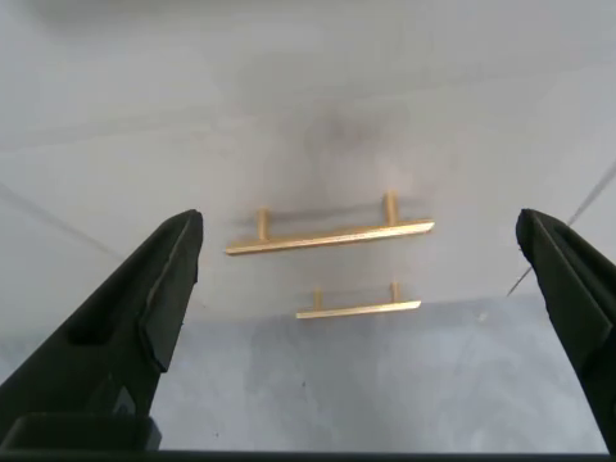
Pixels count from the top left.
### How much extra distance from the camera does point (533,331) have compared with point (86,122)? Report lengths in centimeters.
46.2 centimeters.

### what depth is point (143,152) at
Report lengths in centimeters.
21.9 centimeters.

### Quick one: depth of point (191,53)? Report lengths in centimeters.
16.3 centimeters.

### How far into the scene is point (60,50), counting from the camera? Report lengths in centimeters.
15.9 centimeters.

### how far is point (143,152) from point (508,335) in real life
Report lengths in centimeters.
64.3 centimeters.

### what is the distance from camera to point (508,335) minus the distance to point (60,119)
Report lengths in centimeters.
47.2 centimeters.

